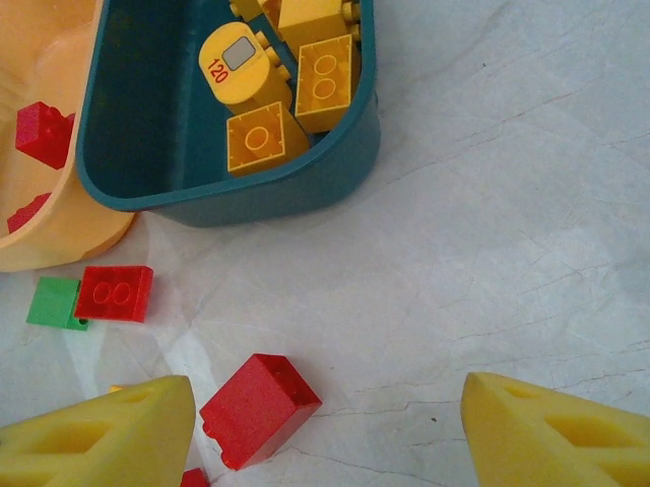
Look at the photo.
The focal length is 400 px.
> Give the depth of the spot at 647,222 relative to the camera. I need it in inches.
6.6in
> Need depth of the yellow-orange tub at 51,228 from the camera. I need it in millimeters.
217mm
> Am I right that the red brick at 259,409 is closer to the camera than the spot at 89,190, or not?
Yes
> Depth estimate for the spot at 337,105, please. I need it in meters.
0.217m
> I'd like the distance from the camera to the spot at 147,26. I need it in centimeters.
26.7cm
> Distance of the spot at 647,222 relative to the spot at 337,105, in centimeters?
15.4cm
